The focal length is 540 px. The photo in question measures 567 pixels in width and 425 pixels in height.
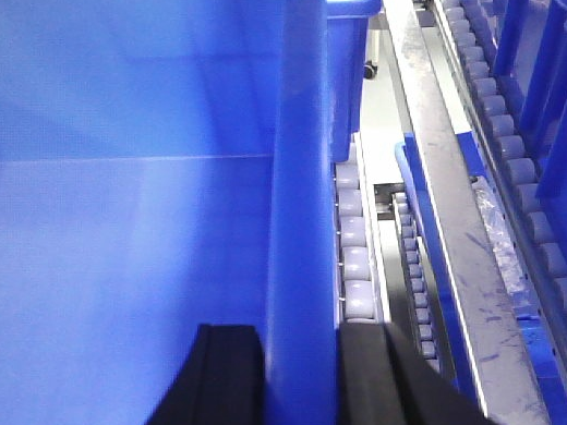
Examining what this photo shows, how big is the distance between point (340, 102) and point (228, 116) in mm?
211

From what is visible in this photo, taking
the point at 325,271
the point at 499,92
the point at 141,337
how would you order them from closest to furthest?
the point at 325,271
the point at 141,337
the point at 499,92

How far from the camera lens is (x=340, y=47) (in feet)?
1.366

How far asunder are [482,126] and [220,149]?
0.349m

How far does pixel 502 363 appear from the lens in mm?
340

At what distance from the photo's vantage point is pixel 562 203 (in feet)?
1.391

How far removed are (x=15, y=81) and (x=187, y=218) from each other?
129 mm

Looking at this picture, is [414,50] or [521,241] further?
[414,50]

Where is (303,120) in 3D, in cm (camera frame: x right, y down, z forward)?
(0.5, -2.3, 13.6)

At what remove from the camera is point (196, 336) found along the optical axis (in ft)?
0.341

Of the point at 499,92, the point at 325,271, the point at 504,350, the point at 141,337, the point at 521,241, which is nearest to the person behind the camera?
the point at 325,271

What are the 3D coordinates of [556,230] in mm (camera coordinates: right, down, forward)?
(222, 15, 438)

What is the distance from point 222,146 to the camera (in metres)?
0.329

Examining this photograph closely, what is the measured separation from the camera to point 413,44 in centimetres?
61.9

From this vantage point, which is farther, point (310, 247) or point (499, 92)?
point (499, 92)

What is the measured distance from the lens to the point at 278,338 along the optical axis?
101 mm

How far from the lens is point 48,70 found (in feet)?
1.018

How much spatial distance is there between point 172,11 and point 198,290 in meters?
0.147

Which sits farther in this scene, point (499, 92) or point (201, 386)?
point (499, 92)

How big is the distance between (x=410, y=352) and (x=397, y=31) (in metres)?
0.626

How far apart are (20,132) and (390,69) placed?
0.436m

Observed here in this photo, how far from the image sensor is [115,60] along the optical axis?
11.63 inches

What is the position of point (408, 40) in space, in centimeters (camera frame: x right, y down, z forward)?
(14.5, -20.0, 62.9)
